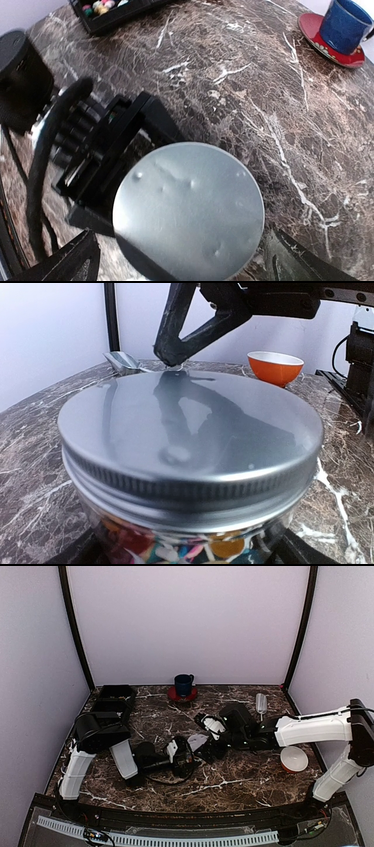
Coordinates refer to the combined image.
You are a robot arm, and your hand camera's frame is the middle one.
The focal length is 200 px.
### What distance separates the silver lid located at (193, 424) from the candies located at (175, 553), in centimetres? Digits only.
3

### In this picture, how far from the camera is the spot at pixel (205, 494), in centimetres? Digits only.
3

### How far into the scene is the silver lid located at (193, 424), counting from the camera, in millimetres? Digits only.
50

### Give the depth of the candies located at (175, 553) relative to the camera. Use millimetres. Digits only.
45

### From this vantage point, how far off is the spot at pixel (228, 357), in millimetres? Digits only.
605

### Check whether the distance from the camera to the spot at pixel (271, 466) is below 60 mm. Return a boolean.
true

